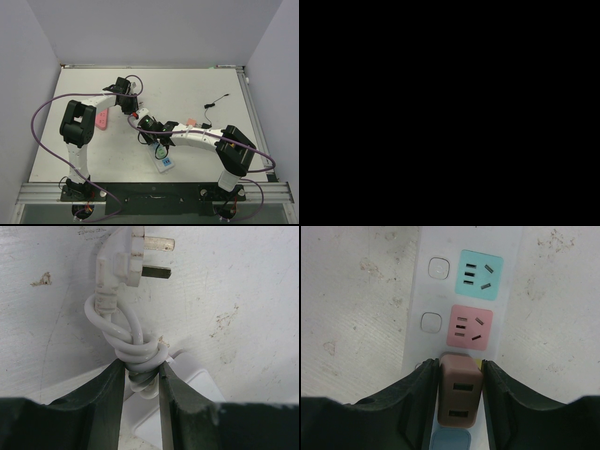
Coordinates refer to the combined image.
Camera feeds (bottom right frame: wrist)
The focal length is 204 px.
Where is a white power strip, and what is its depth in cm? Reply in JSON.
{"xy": [418, 296], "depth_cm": 15.7}
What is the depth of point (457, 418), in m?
0.128
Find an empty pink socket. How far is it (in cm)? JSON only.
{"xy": [469, 327], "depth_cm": 16.6}
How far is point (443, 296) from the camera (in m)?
0.159
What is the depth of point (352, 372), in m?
0.189
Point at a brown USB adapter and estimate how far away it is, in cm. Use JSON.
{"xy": [459, 389], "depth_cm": 12.4}
